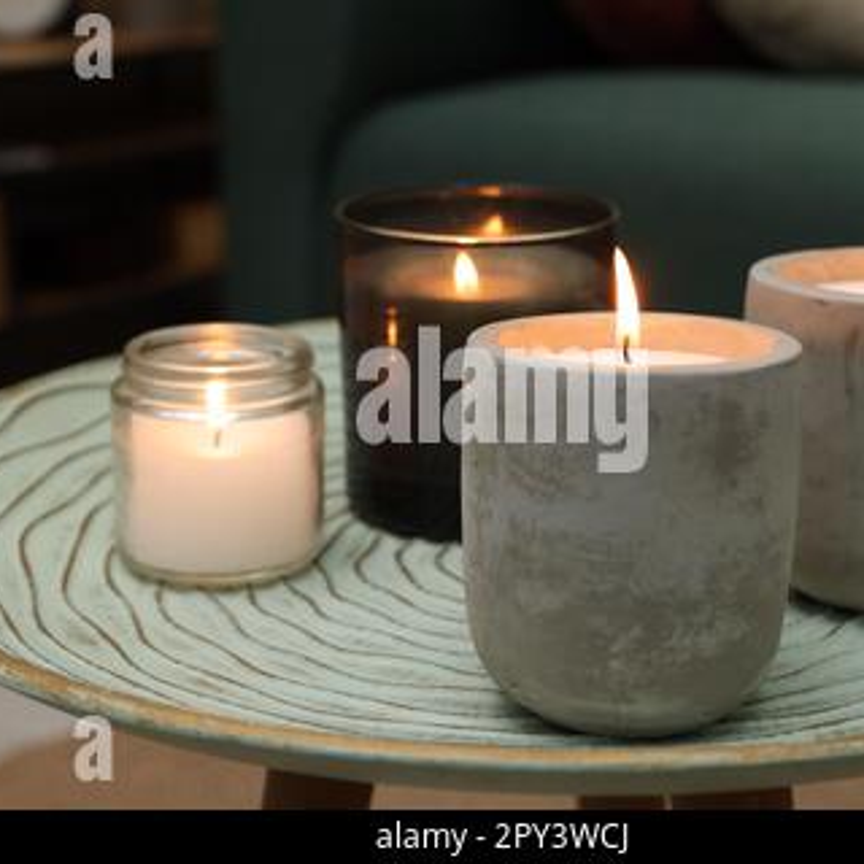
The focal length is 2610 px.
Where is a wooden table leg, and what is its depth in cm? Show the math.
Position in the image: (735, 800)
Edge pixels: (670, 803), (792, 797)
Size in the image = sqrt((792 - 670)^2 + (803 - 797)^2) = 122 px
Real size ≈ 3.5 cm
Depth = focal length * real size / size in the image = 2610 * 3.5 / 122 = 74.9 cm
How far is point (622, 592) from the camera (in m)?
0.618
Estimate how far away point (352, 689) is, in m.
0.664
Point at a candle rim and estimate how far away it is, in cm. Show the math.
Position in the image: (649, 317)
Edge pixels: (471, 336), (800, 349)
Size in the image = sqrt((800 - 471)^2 + (349 - 336)^2) = 329 px
Real size ≈ 7.9 cm
Depth = focal length * real size / size in the image = 2610 * 7.9 / 329 = 62.7 cm
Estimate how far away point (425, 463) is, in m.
0.773
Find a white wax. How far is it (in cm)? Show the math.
Position in the image: (220, 492)
Edge pixels: (125, 498), (319, 490)
Size in the image = sqrt((319 - 125)^2 + (498 - 490)^2) = 194 px
Real size ≈ 5.6 cm
Depth = focal length * real size / size in the image = 2610 * 5.6 / 194 = 75.3 cm
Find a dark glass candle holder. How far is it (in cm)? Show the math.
Position in the image: (446, 301)
Edge pixels: (352, 506), (517, 187)
Size in the image = sqrt((517 - 352)^2 + (506 - 187)^2) = 359 px
Real size ≈ 10.6 cm
Depth = focal length * real size / size in the image = 2610 * 10.6 / 359 = 77.1 cm
